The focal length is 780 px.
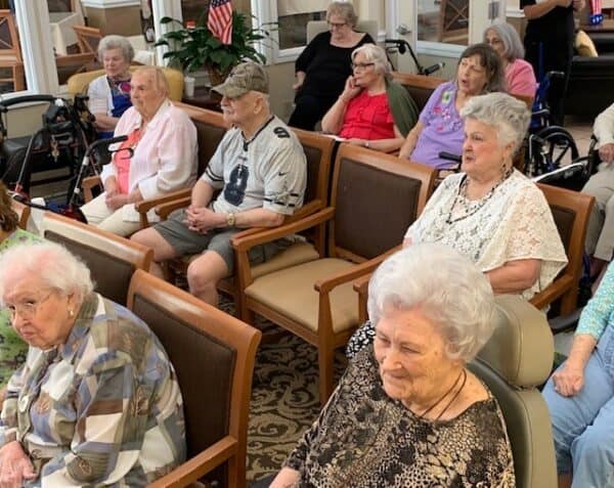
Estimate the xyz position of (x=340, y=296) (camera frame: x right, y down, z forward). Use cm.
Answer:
(12, 19, 278)

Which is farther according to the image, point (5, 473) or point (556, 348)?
point (556, 348)

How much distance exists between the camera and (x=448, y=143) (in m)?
3.62

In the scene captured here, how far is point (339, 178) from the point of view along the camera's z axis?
308cm

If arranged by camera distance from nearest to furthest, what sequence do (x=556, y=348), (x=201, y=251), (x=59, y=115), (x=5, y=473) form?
(x=5, y=473), (x=556, y=348), (x=201, y=251), (x=59, y=115)

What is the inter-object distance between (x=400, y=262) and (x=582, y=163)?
2253 millimetres

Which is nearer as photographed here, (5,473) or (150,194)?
(5,473)

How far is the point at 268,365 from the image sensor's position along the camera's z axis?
322 centimetres

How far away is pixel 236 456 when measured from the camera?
5.83 ft

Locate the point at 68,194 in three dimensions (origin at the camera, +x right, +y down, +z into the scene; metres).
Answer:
(-1.34, -0.28, 4.38)

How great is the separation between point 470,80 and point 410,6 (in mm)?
3337

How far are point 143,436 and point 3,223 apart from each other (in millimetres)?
936

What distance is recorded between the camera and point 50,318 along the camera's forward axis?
1.75 m

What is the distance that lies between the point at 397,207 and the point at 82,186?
1.82 m

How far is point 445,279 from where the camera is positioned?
57.4 inches

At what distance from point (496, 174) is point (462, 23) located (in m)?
4.20

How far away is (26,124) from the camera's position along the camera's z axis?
16.7 feet

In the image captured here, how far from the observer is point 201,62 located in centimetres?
520

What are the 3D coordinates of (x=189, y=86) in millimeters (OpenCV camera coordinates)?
(-817, -1099, 5441)

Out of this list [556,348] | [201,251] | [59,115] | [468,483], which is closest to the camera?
[468,483]

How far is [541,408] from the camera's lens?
4.83 ft

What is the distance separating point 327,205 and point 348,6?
2.13 meters

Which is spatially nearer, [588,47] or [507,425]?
[507,425]
